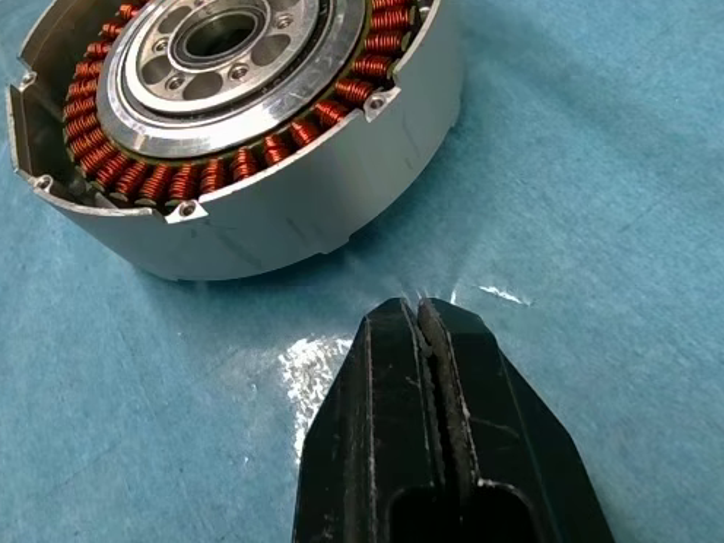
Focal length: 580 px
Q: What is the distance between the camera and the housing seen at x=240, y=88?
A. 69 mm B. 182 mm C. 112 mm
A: C
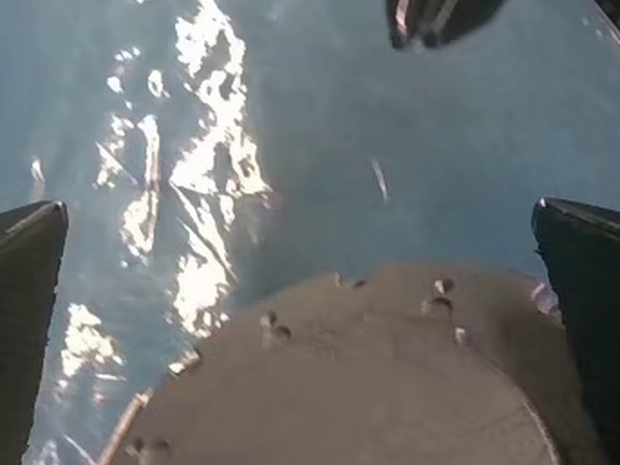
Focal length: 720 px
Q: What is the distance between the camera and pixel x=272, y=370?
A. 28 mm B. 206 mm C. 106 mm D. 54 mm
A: C
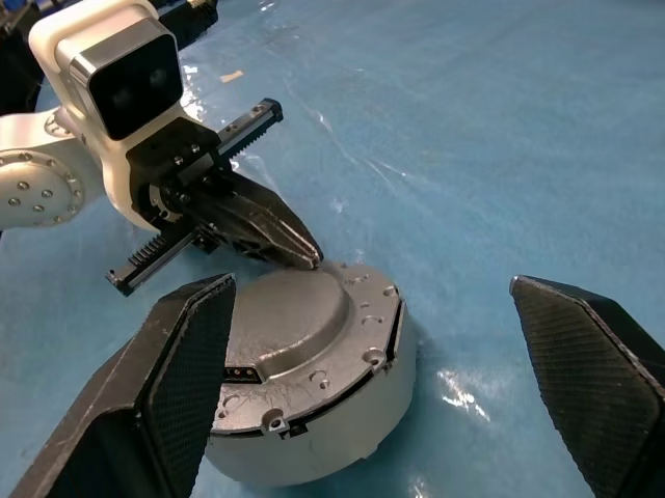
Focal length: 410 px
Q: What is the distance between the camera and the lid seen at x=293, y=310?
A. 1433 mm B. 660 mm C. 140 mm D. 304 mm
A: C
